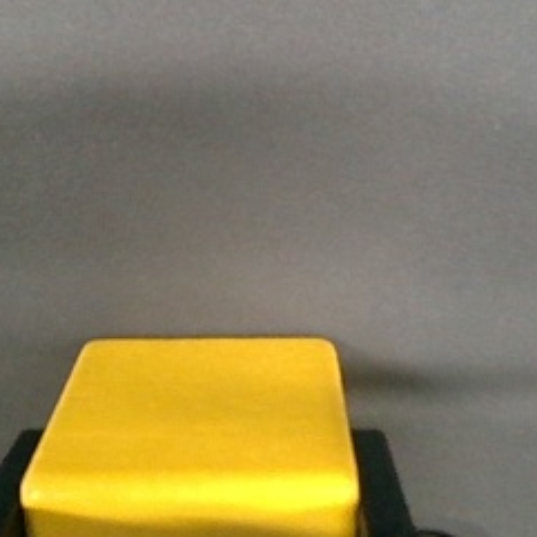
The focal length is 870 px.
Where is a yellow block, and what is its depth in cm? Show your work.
Pixel: (190, 457)
Edge pixels: (25, 524), (364, 524)
Size in pixels = 364 - 25 = 339 px
True size ≈ 4.7 cm
Distance = focal length * true size / size in pixels = 870 * 4.7 / 339 = 12.1 cm
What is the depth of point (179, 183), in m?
0.162
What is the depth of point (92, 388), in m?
0.144
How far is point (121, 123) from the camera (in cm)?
15.9
